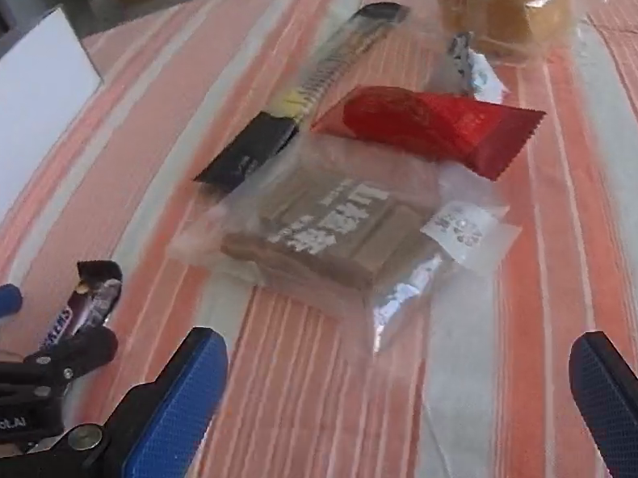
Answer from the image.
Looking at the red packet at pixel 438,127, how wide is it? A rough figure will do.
30 mm
